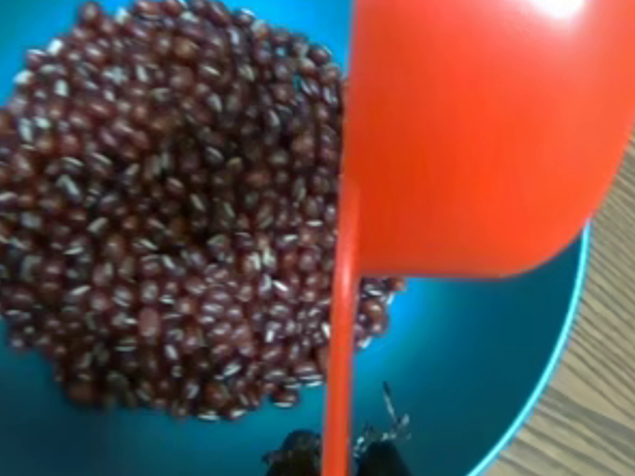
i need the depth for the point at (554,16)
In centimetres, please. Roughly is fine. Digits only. 9
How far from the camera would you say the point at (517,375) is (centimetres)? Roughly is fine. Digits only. 17
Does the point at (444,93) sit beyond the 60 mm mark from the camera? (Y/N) Y.
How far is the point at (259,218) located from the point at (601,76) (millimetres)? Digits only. 120
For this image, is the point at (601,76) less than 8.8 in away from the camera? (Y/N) Y.
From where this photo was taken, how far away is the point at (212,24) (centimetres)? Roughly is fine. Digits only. 20
